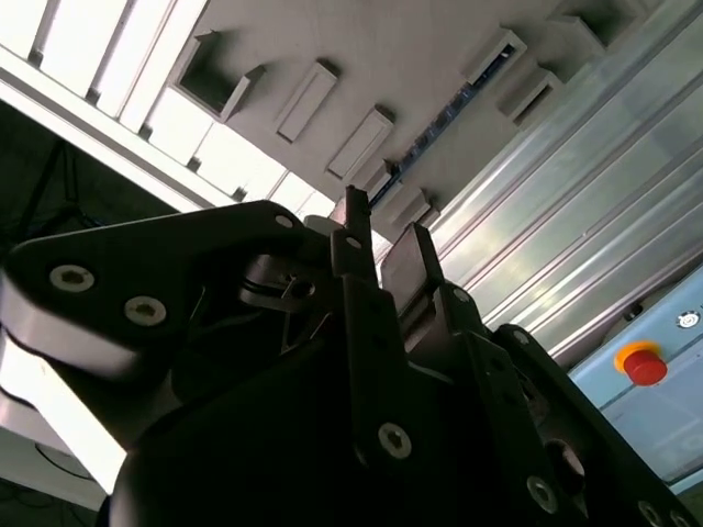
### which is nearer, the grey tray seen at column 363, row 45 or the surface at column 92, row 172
the grey tray seen at column 363, row 45

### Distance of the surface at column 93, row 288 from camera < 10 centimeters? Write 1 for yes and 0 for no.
1

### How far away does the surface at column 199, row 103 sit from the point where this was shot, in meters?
about 0.258 meters

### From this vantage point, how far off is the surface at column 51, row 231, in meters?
about 1.007 meters

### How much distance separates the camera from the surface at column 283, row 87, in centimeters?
about 28.8 centimeters

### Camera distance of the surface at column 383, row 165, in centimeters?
about 30.9 centimeters

